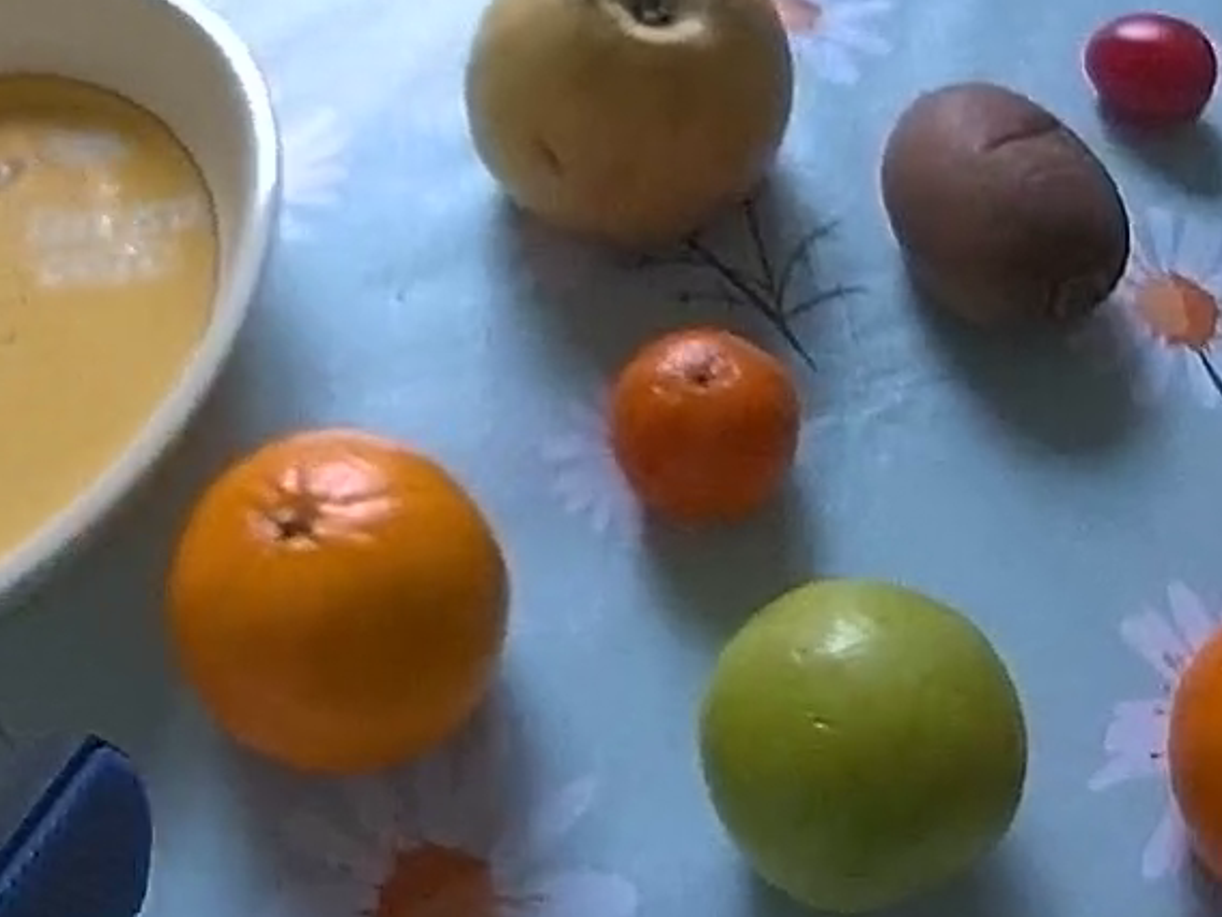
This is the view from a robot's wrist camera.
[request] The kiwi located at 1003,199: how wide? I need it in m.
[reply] 0.047 m.
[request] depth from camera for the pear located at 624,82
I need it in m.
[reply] 0.261 m.
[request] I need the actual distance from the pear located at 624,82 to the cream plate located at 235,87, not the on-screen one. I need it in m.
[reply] 0.090 m.
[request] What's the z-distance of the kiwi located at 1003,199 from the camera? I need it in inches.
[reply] 10.6 in.
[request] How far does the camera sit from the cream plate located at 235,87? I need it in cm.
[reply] 27.7 cm.
